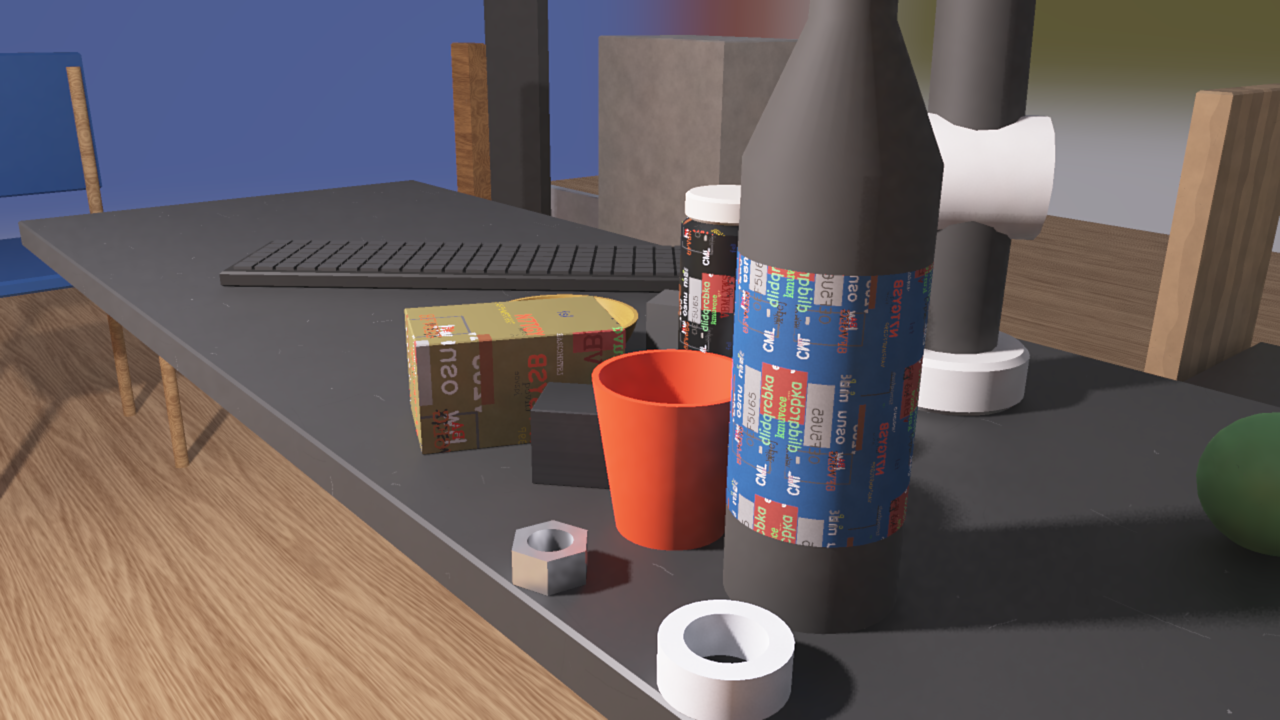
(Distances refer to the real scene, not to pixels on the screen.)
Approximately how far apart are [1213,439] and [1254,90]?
144.5cm

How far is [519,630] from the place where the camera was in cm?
44.3

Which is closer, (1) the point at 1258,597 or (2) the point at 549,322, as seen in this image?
(1) the point at 1258,597

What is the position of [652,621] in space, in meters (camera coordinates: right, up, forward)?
(0.005, -0.108, 0.418)

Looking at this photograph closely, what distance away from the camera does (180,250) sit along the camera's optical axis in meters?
1.036

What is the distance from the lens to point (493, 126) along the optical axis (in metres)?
2.885

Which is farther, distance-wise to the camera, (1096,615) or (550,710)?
(550,710)

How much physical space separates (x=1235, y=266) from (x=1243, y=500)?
1.552m

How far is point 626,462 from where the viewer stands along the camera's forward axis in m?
0.460

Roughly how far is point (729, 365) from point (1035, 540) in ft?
0.556

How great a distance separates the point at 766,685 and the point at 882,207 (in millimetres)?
173

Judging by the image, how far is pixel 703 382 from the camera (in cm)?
50.6

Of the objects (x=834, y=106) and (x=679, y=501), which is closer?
(x=834, y=106)

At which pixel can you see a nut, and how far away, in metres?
[549,566], 0.430 metres

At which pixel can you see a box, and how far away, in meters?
[499,365], 0.566 meters

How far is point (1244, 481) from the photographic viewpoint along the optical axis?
0.453m

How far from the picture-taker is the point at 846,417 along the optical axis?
0.380m

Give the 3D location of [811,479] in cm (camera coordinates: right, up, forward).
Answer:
(6.6, -4.6, 38.9)

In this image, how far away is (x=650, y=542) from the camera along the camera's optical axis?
473 millimetres
